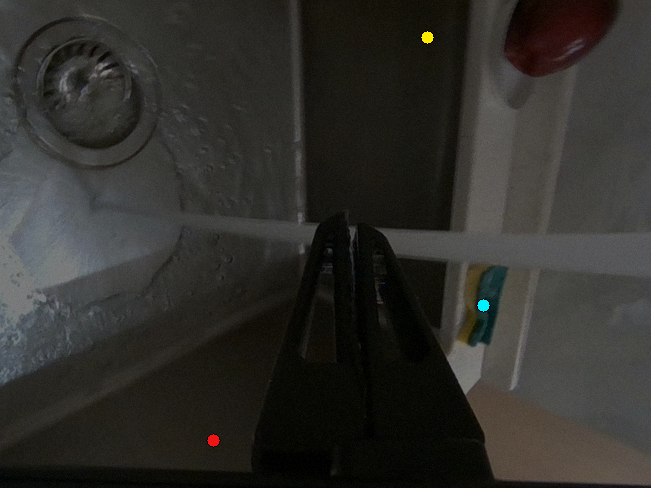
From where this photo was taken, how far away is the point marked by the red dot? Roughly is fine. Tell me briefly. Estimated at 389 mm.
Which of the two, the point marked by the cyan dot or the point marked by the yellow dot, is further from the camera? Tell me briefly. The point marked by the cyan dot, it's more distant.
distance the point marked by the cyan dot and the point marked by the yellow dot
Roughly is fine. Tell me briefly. Approximately 280 mm.
